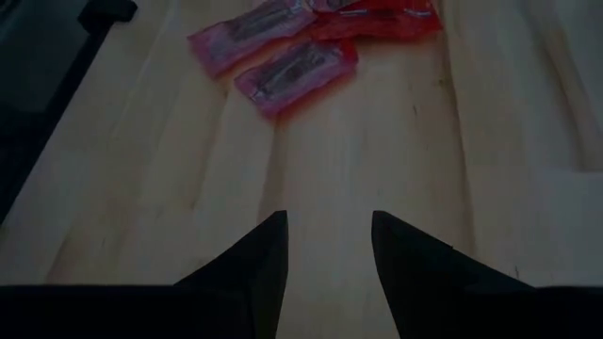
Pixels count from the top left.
[request] To grab the small shiny red candy packet at (304, 67) from the side while staying clear of the shiny bright red candy packet at (399, 19), approach from its left or right side, camera's view?
[reply] Left
[request] Which way would you flick the small shiny red candy packet at (304, 67), right or left from the camera's view, to widen its gap to the shiny bright red candy packet at (399, 19)?
[reply] Left
